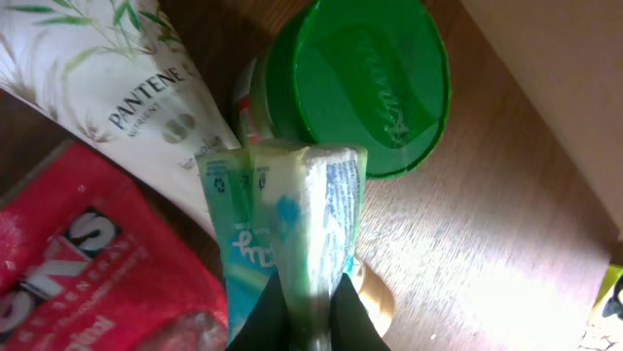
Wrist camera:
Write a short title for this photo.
Gripper Among Packaged Goods
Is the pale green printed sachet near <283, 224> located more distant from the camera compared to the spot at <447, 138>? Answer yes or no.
no
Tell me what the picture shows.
A dark gripper reaches toward a pale green and blue packet lying among a white Pantene package, a red bag and a container with a green lid on a brown surface.
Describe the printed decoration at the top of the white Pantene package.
green leafy sprigs
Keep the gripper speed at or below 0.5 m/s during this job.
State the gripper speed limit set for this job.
The gripper speed limit is 0.5 m/s.
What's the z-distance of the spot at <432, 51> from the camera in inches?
4.6 in
